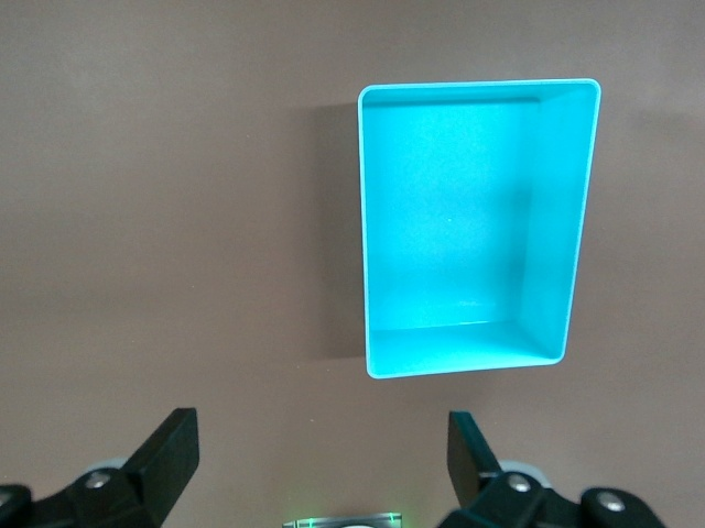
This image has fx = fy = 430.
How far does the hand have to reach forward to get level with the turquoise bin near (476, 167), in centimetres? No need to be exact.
Close to 39 centimetres.
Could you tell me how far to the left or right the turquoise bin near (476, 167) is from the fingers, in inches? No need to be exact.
Looks like 7 inches right.
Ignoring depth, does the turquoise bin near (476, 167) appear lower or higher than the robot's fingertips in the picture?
In the picture, the turquoise bin near (476, 167) appears higher than the robot's fingertips.
